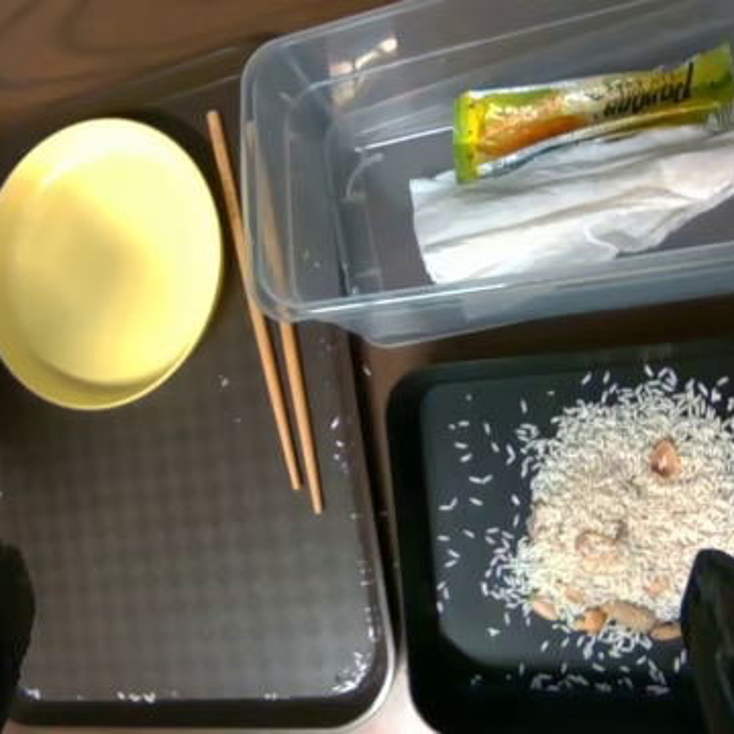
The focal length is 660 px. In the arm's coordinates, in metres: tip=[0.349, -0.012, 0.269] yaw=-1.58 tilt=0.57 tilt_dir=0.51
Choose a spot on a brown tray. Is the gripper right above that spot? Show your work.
Brown tray: at (213, 592)
Spot straight below the gripper: (505, 459)
Gap right in the picture ≈ -0.176 m
Gap up in the picture ≈ -0.087 m
Picture right, in the arm's axes = (cos(yaw), sin(yaw)) = (cos(-1.58), sin(-1.58)) = (-0.009, -1.000)
Picture up, in the arm's axes = (-sin(yaw), cos(yaw)) = (1.000, -0.009)
Move = gap right · picture right + gap up · picture up = -0.176 · (-0.009, -1.000) + (-0.087) · (1.000, -0.009) = (-0.085, 0.177) m
Target = tip + move = (0.349, -0.012) + (-0.085, 0.177) = (0.264, 0.165) m
Length of the move = √((-0.085)² + 0.177²) = 0.196 m
Lined up (within 0.02 m)? 0.196 ≥ 0.02, so no
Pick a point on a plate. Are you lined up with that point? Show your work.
Plate: at (102, 247)
Spot straight below the gripper: (505, 459)
Gap right in the picture ≈ -0.258 m
Gap up in the picture ≈ 0.133 m
Picture right, in the arm's axes = (cos(yaw), sin(yaw)) = (cos(-1.58), sin(-1.58)) = (-0.009, -1.000)
Picture up, in the arm's axes = (-sin(yaw), cos(yaw)) = (1.000, -0.009)
Move = gap right · picture right + gap up · picture up = -0.258 · (-0.009, -1.000) + 0.133 · (1.000, -0.009) = (0.135, 0.257) m
Target = tip + move = (0.349, -0.012) + (0.135, 0.257) = (0.484, 0.245) m
Length of the move = √(0.135² + 0.257²) = 0.290 m
Lined up (within 0.02 m)? 0.290 ≥ 0.02, so no
